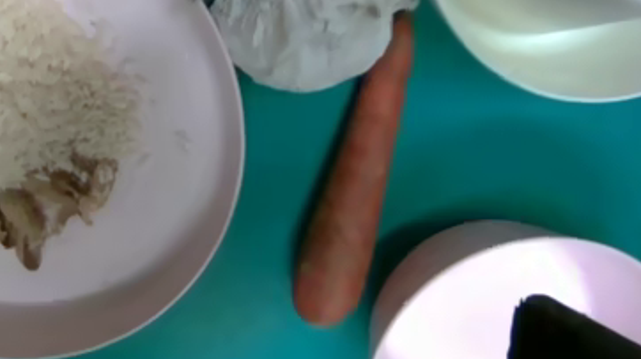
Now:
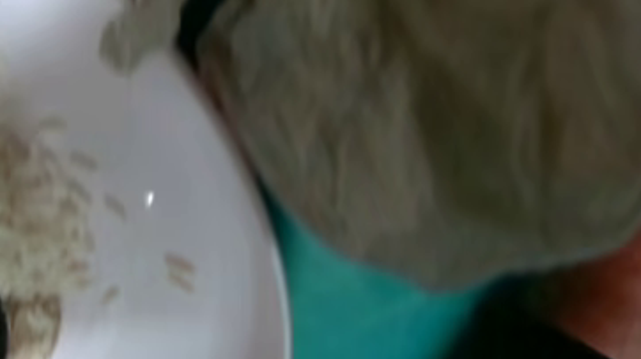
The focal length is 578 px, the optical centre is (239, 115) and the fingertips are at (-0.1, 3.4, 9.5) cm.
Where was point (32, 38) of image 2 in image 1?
[136, 16]
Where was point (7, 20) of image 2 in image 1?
[125, 9]
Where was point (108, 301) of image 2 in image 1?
[143, 162]
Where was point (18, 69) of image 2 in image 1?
[119, 32]
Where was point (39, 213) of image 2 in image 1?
[117, 106]
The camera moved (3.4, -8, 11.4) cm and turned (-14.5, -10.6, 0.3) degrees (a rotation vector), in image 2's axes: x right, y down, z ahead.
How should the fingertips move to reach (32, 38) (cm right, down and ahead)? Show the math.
Same point in image 1: (136, 16)
Lens distortion: small
Corrected for the turn = (136, 16) rotated by (14.5, 10.6, -0.3) degrees = (240, -142)
Disparity in x = 240 - 32 = 208 px
Pixels from centre = 240 - 239 = 1 px
Depth = (focal length * move right - pixels from centre * move ahead) / disparity = (578 * 3.4 - 1 * 11.4) / 208 = (1965.2 - 11.4) / 208 = 1953.8 / 208 = 9.4 cm
Right of the camera = (x - centre x) * depth / focal length = (32 - 239) * 9.4 / 578 = -3.4 cm
Down from the camera = (y - centre y) * depth / focal length = (38 - 115) * 9.4 / 578 = -1.3 cm
From the fingertips = (right, down, depth) - fingertips = (-3.4, -1.3, 9.4) - (-0.1, 3.4, 9.5) = (-3.3, -4.7, -0.1) cm
Between the fingers? no
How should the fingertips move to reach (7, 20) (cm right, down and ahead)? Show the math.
Same point in image 1: (125, 9)
Lens distortion: small
Corrected for the turn = (125, 9) rotated by (14.5, 10.6, -0.3) degrees = (228, -149)
Disparity in x = 228 - 7 = 221 px
Pixels from centre = 228 - 239 = -11 px
Depth = (focal length * move right - pixels from centre * move ahead) / disparity = (578 * 3.4 - (-11) * 11.4) / 221 = (1965.2 - (-125.4)) / 221 = 2090.6 / 221 = 9.5 cm
Right of the camera = (x - centre x) * depth / focal length = (7 - 239) * 9.5 / 578 = -3.8 cm
Down from the camera = (y - centre y) * depth / focal length = (20 - 115) * 9.5 / 578 = -1.6 cm
From the fingertips = (right, down, depth) - fingertips = (-3.8, -1.6, 9.5) - (-0.1, 3.4, 9.5) = (-3.7, -5.0, 0.0) cm
Between the fingers? no
